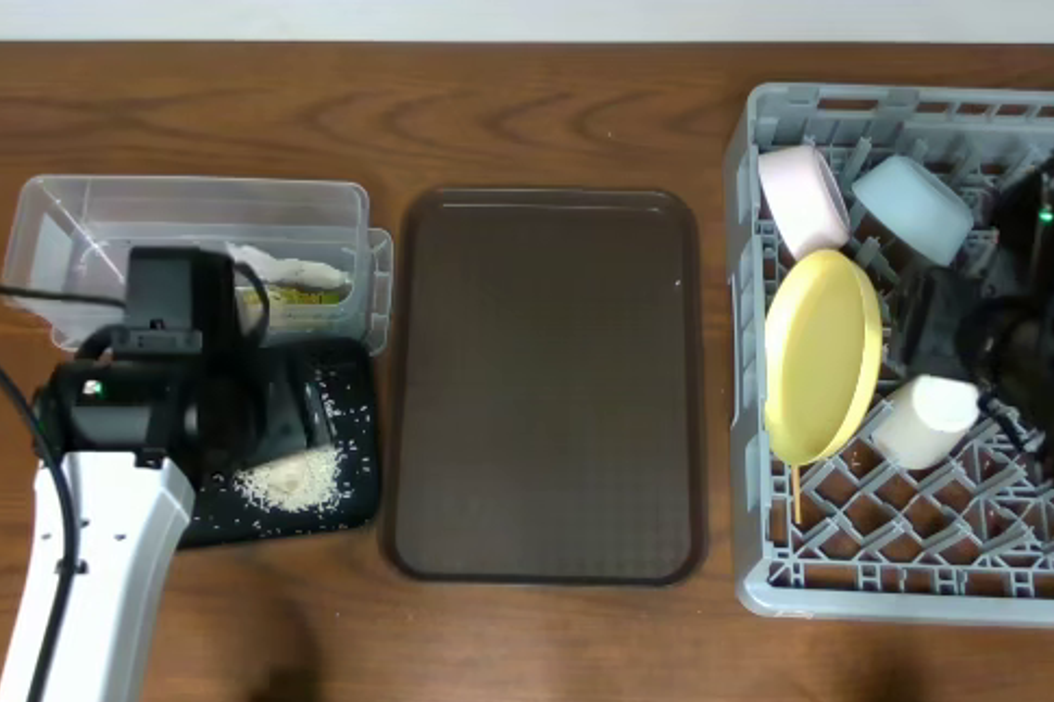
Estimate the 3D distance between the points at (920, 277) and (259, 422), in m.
0.441
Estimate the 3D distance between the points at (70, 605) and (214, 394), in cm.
13.7
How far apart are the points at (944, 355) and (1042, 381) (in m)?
0.153
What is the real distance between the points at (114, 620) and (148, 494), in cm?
6.1
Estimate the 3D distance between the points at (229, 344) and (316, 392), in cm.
10.8
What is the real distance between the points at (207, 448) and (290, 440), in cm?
14.9
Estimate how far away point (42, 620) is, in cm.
44.1
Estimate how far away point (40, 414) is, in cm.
51.1
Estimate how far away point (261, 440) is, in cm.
67.2
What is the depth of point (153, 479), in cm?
47.8
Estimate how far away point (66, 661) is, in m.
0.432
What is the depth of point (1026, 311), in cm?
57.7
